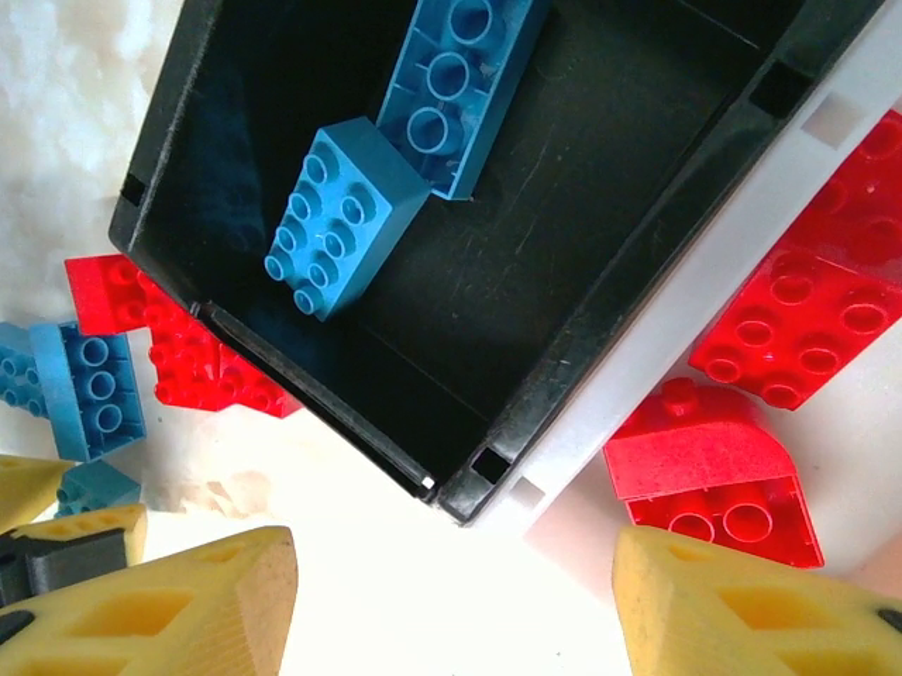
Question: Moving the black bin at (605, 171) away from the photo's centre by pushing: which side is the pusher on, right or left?
Answer: left

Question: Which way should the camera pan to bring the white bin at (620, 389) to the middle of the frame: right or left?
Answer: right

